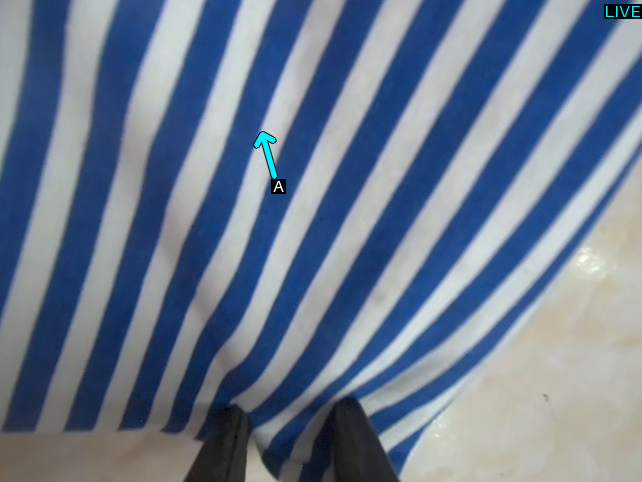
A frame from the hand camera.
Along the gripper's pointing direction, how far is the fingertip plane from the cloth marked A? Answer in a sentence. The remaining forward travel before the fingers are even with the cloth marked A is 0.2in.
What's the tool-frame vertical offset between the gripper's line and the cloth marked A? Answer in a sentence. The gripper's vertical error to the cloth marked A, expressed in its own frame, is 2.6in up.
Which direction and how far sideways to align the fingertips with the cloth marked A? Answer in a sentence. The left/right displacement of the cloth marked A relative to the tool tip is 0.1in left.
